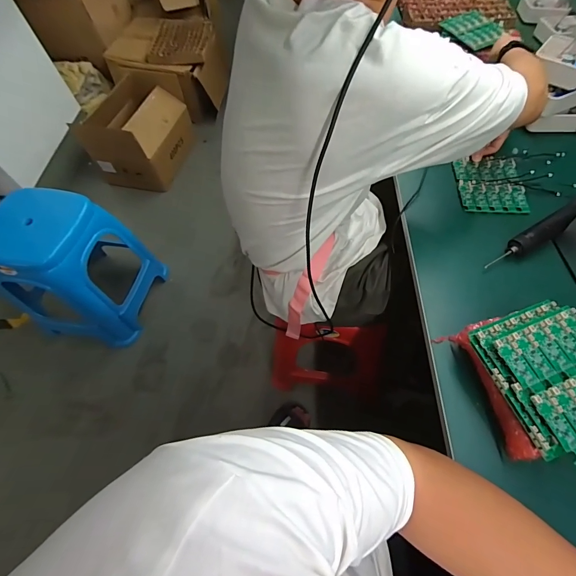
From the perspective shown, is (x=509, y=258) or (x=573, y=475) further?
(x=509, y=258)

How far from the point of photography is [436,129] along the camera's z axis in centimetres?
42.0

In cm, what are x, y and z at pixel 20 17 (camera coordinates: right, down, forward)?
(-107.6, -110.1, 146.2)

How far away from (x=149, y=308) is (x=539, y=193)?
1293 millimetres

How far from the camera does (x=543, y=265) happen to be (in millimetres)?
533

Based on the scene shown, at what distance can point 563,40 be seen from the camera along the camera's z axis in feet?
2.048

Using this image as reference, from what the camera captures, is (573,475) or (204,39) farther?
(204,39)

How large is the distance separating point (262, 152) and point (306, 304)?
309 mm

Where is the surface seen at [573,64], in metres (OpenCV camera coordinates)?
(0.561, -0.442, 0.610)

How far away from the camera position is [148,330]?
1.372m

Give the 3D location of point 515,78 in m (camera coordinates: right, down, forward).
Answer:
(0.312, -0.289, 0.433)

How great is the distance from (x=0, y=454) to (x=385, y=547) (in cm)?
116.8

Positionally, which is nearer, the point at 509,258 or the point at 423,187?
the point at 509,258

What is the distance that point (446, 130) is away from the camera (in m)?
0.431

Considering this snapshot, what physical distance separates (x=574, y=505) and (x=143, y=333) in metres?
1.324

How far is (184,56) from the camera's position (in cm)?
182.4

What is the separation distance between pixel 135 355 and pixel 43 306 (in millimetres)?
382

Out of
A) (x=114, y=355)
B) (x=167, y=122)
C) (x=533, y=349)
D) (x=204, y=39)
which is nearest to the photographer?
(x=533, y=349)

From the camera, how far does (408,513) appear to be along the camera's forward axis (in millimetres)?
334

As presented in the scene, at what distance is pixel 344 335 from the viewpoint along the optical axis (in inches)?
33.56

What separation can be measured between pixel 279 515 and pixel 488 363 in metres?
0.333

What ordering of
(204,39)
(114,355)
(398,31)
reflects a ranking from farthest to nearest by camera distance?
(204,39) > (114,355) > (398,31)

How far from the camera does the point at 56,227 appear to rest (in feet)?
3.651
